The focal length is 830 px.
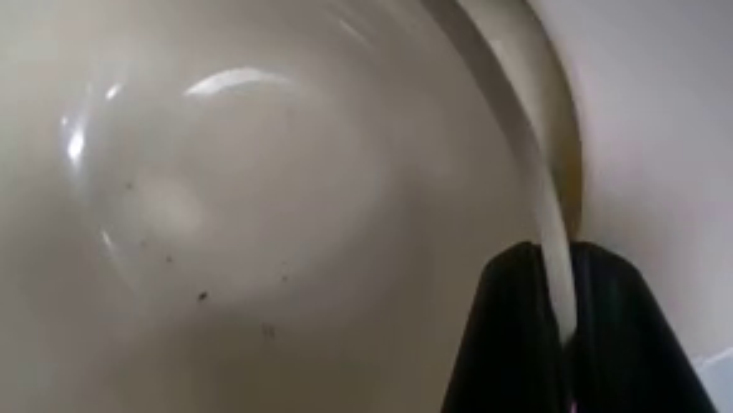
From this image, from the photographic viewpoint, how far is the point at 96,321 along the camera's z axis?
8.01 inches

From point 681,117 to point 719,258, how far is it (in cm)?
3.2

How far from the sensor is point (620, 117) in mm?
184

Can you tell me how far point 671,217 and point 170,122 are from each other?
11.5cm

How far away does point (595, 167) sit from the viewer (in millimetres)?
185

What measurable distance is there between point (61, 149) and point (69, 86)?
0.015m

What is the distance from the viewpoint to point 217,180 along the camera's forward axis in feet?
0.642

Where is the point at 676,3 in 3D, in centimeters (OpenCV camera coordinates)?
(6.9, -4.6, 18.1)

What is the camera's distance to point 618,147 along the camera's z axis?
7.21 inches

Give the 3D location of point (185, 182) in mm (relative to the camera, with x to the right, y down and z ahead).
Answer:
(-41, -5, 199)

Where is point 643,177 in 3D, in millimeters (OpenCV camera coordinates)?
(62, -7, 179)

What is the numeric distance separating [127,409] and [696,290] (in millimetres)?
131

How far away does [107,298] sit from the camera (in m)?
0.204

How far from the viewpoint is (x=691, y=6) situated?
7.06 inches

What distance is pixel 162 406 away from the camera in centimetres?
19.4

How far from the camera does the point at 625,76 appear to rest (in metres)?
0.184
